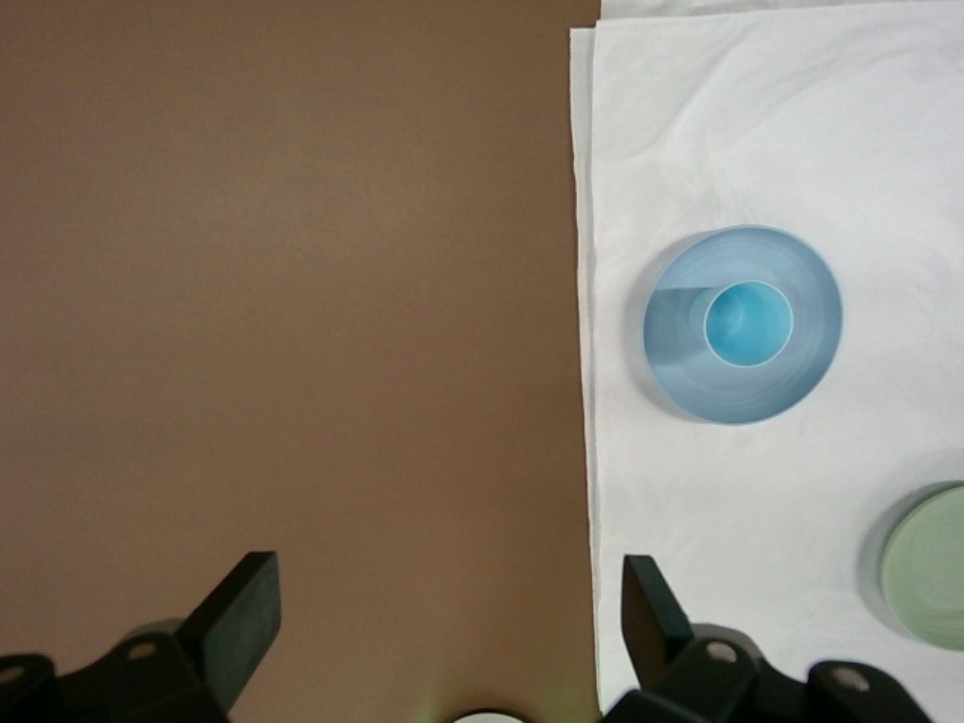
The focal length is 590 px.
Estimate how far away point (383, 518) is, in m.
0.646
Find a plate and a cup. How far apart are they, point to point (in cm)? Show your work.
Plate: at (678, 354), depth ~ 60.0 cm
Cup: at (749, 323), depth ~ 57.1 cm
Difference across the image ~ 6.8 cm
Depth difference = 60.0 - 57.1 = 2.9 cm
Total distance = sqrt(difference across the image**2 + depth difference**2) = sqrt(6.8**2 + 2.9**2) = 7.4 cm
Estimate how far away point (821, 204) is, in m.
0.573
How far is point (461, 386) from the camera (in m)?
0.615
